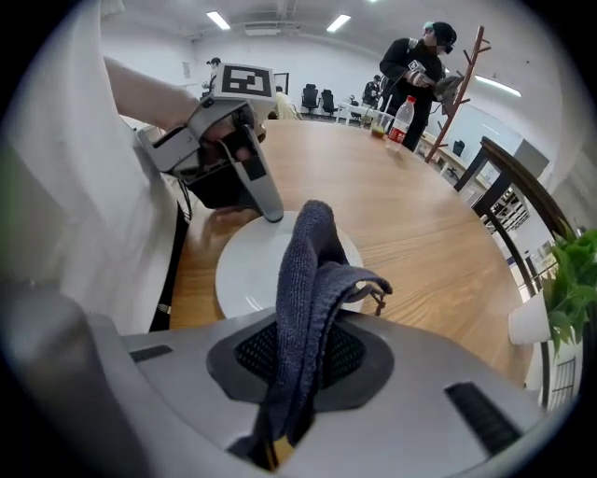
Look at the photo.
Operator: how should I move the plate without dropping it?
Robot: Grip it firmly by the rim and keep it level as you lift.
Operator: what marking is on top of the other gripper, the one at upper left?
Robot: a black-and-white square fiducial marker
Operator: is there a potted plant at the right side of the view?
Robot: Yes, a green plant in a white pot is at the right edge.
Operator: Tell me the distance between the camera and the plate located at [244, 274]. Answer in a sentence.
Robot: In this image, the depth of the plate located at [244, 274] is roughly 0.141 metres.
